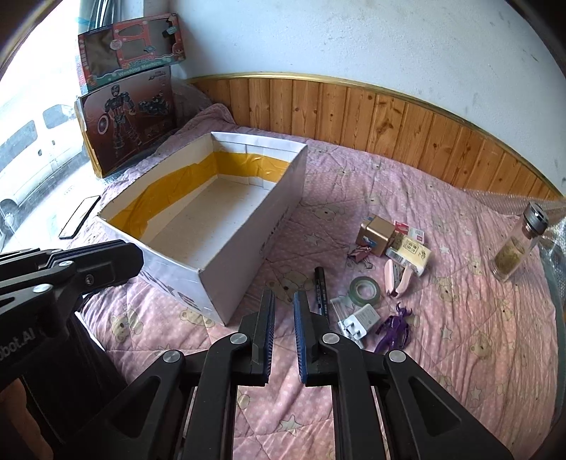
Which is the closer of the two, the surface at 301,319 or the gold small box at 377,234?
the surface at 301,319
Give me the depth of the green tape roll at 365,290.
30.1cm
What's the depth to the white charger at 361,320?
24.1cm
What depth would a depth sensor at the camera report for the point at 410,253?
32.0cm
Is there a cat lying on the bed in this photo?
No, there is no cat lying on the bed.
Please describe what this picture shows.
A black gripper is positioned above a bed with a patterned pink cover, on which an open white box, a clear jar and a group of small household items have been placed.
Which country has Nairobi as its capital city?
Nairobi is the capital city of Kenya.
